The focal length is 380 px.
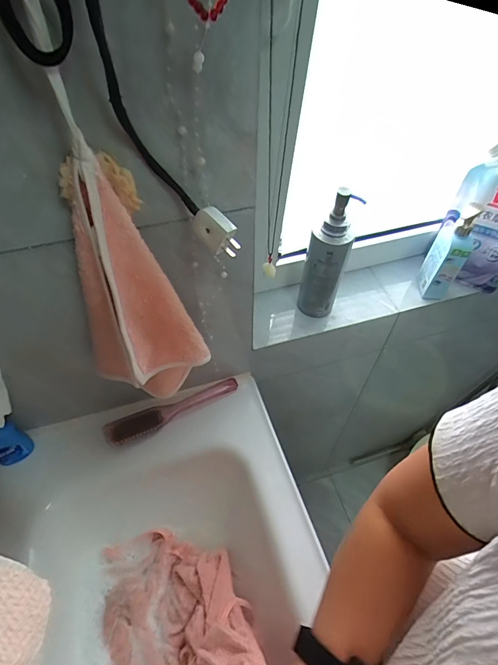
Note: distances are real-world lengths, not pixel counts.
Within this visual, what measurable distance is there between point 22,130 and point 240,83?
18.7 centimetres

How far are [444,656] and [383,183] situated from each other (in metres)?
0.589

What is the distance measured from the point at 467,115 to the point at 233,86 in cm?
33.1

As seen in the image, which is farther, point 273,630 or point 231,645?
point 273,630

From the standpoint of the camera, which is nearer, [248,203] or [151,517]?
[248,203]

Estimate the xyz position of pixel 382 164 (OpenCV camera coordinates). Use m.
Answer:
(0.191, -0.241, 0.548)

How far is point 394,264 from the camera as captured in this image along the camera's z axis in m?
0.812

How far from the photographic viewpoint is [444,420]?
321mm

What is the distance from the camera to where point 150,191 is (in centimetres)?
38.7

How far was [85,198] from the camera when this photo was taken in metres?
0.327

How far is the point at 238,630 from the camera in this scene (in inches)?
20.50

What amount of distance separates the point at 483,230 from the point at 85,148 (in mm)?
690

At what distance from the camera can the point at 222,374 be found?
69.3 cm

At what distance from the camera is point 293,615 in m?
0.508

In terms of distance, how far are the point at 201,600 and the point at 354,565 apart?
13.18 inches

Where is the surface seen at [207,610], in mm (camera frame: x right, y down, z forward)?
(-61, 406, 559)

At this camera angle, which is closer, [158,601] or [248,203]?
[248,203]

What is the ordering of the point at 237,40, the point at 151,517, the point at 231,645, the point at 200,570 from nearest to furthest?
the point at 237,40 < the point at 231,645 < the point at 200,570 < the point at 151,517

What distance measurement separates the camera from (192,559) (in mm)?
626

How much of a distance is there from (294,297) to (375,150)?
1.076 feet

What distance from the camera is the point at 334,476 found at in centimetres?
139.3

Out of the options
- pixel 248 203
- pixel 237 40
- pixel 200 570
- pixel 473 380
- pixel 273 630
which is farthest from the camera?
pixel 473 380

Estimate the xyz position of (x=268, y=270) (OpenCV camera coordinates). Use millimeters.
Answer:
(28, -91, 560)
